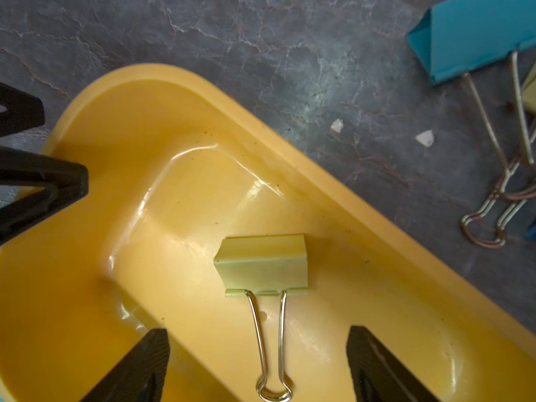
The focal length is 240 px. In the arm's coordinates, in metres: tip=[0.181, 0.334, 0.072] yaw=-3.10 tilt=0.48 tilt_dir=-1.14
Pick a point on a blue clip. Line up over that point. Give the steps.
Blue clip: pixel (467, 33)
Spot straight below the gripper: (272, 294)
Gap right in the image ~ 0.095 m
Gap up in the image ~ 0.128 m
Image right, in the arm's axes = (cos(yaw), sin(yaw)) = (cos(-3.10), sin(-3.10)) = (-0.999, -0.042)
Image up, in the arm's axes = (-sin(yaw), cos(yaw)) = (0.042, -0.999)
Move = gap right * image right + gap up * image up = 0.095 * (-0.999, -0.042) + 0.128 * (0.042, -0.999) = (-0.090, -0.132) m
Target = tip + move = (0.181, 0.334) + (-0.090, -0.132) = (0.091, 0.202) m
Distance to move = sqrt((-0.090)**2 + (-0.132)**2) = 0.160 m
Already lined up (within 0.02 m)? 0.160 >= 0.02, so no
